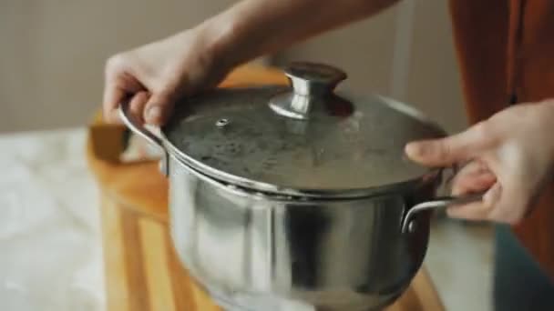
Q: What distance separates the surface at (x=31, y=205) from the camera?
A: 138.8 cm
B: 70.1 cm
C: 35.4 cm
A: A
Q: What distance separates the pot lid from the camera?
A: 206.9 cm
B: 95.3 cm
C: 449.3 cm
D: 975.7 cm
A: B
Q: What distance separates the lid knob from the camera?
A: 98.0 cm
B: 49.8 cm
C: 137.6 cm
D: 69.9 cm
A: A
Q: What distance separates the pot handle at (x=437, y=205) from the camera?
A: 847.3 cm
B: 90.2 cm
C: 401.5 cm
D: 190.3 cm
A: B
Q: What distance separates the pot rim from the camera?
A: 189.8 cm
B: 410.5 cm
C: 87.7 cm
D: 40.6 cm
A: C
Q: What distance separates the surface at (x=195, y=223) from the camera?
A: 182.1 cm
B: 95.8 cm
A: B
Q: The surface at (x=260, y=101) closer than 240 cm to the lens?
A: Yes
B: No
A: A
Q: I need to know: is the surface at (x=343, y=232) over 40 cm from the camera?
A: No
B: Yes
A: B
